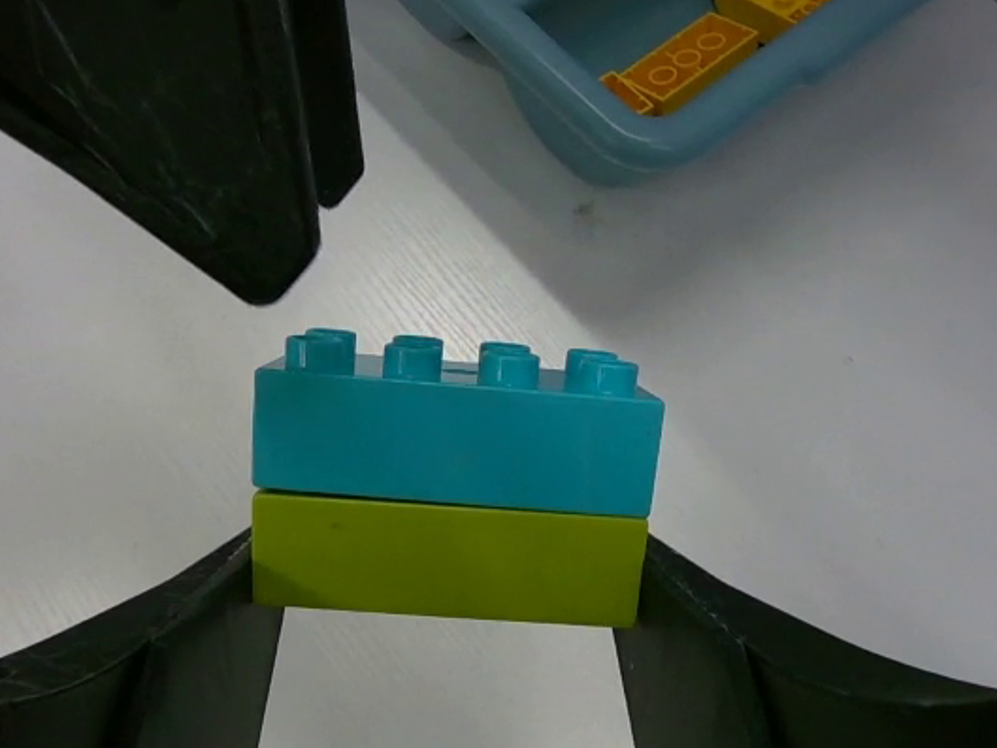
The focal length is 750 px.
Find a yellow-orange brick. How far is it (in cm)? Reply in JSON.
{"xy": [679, 70], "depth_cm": 36.1}
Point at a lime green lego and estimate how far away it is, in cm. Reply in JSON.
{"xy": [326, 551], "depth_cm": 12.0}
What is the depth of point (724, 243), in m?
0.359
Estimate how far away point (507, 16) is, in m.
0.291
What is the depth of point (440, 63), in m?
0.402
